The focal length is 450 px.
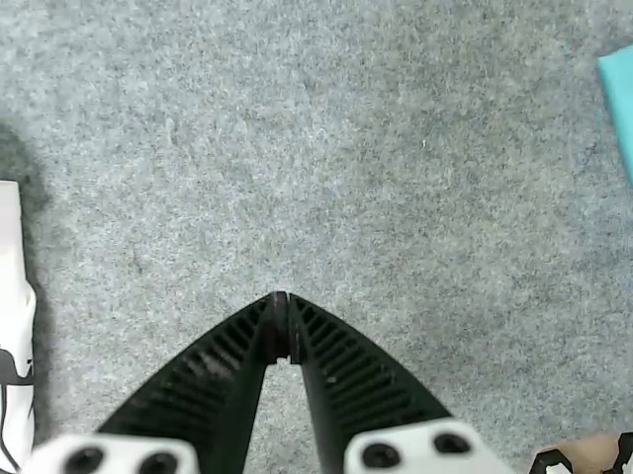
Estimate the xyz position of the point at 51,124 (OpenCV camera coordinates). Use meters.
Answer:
(-0.130, -0.056, 0.235)

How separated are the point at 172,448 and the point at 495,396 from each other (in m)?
0.234

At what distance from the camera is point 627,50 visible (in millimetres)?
230

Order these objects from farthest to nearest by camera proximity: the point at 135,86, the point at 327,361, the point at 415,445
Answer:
the point at 135,86, the point at 327,361, the point at 415,445

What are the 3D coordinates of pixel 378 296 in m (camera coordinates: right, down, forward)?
(0.041, 0.036, 0.250)

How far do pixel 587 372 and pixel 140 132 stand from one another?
0.922 feet

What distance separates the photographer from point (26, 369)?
0.238 meters

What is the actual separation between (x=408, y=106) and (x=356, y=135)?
0.101 ft

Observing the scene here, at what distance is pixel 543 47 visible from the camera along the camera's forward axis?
9.15 inches

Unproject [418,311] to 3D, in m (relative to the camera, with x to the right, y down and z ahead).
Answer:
(0.064, 0.044, 0.251)

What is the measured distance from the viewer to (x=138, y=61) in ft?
0.757

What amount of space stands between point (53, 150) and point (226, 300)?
0.120 meters

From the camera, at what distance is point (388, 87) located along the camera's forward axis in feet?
0.766

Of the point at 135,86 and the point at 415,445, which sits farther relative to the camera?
the point at 135,86

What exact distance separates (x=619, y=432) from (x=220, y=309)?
0.807ft

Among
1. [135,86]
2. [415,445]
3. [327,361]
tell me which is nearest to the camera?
[415,445]

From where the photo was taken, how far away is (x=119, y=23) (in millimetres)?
228

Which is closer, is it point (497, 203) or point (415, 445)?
point (415, 445)

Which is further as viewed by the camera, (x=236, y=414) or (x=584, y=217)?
(x=584, y=217)

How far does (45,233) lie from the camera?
24.2 cm

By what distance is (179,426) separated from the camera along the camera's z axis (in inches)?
3.26

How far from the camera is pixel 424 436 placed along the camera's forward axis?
0.076 m

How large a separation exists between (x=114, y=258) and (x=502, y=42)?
0.765 feet
